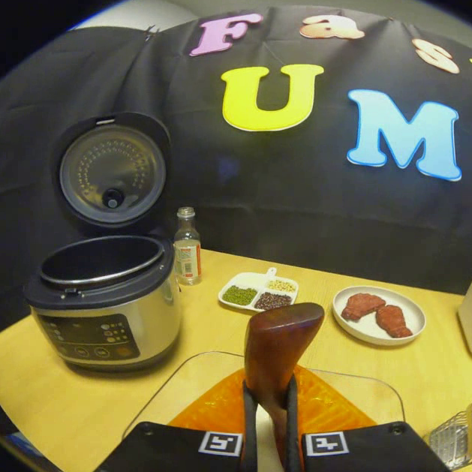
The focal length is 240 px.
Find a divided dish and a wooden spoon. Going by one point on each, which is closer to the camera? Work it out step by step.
Divided dish: pixel (259, 290), depth ≈ 53.9 cm
Wooden spoon: pixel (276, 352), depth ≈ 8.8 cm
Depths: 8.8 < 53.9
Closer to the camera: wooden spoon
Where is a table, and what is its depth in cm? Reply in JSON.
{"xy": [450, 382], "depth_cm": 26.4}
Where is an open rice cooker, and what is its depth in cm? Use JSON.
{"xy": [105, 307], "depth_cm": 20.2}
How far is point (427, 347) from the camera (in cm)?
35.7
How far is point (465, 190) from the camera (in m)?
0.56
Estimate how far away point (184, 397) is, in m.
0.26
